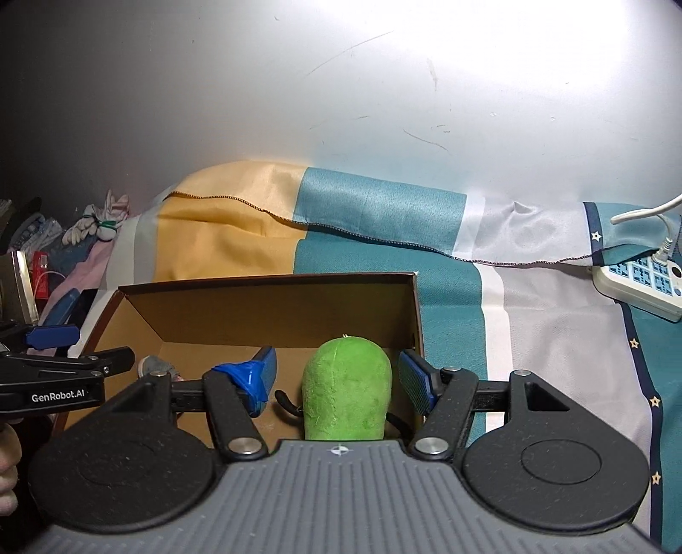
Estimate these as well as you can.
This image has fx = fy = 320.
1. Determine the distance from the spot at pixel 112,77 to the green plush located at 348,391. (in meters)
Roughly 0.660 meters.
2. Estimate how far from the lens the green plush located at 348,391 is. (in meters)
Roughly 0.233 meters.
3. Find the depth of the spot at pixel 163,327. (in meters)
Roughly 0.347 meters.
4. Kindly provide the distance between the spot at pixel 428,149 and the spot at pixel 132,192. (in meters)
Roughly 0.628 meters.
